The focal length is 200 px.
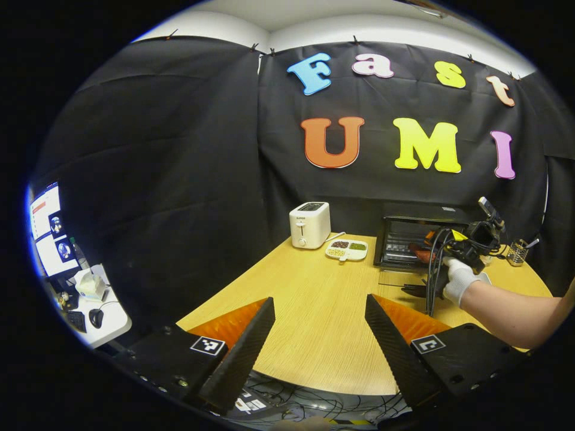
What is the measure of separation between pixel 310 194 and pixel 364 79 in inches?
29.19

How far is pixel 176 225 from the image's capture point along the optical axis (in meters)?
0.67

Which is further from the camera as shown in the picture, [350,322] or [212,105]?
[212,105]

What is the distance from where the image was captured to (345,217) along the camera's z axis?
86.5cm

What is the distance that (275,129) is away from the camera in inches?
33.56

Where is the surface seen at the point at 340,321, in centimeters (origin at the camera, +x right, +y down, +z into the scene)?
(10.5, 26.4, 34.5)

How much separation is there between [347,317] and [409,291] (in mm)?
164

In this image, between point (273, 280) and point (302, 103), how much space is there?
91.4 centimetres

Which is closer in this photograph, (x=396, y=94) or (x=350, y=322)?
(x=350, y=322)

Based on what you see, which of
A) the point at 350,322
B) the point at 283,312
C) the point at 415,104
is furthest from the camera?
the point at 415,104

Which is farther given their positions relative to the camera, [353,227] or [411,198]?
[353,227]

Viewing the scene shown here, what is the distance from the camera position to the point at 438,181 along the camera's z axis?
0.63 metres

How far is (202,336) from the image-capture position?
0.264 feet

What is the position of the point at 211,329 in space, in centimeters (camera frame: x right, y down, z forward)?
(-5.0, 7.6, 9.0)

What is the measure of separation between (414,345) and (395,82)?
1060 millimetres

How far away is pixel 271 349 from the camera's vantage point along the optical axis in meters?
0.29

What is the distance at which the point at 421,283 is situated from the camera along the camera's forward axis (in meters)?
0.41

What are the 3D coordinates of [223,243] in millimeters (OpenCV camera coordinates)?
(-303, 146, 848)

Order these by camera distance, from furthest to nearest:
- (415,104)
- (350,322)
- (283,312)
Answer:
(415,104) > (283,312) > (350,322)

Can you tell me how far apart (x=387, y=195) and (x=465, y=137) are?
1.751ft

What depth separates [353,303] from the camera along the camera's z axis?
1.310 ft

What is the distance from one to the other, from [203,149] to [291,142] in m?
0.42

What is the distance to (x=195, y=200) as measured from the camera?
0.72 meters
